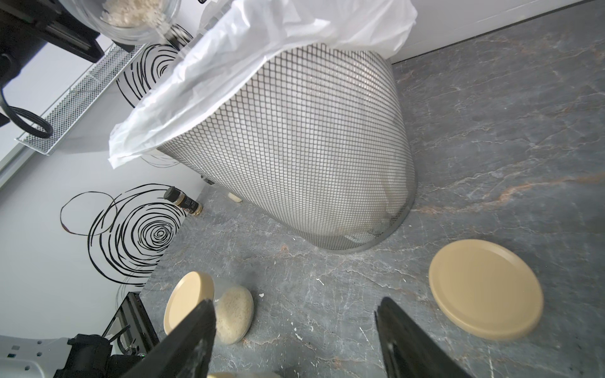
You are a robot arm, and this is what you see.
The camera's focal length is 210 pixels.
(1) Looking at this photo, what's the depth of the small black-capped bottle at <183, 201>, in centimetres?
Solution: 62.9 cm
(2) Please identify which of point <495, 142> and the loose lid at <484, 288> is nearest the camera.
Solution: the loose lid at <484, 288>
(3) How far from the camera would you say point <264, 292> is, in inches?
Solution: 14.5 in
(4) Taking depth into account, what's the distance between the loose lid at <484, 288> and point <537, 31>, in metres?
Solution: 0.370 m
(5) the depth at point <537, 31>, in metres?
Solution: 0.312 m
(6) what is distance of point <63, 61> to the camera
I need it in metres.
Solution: 0.545 m
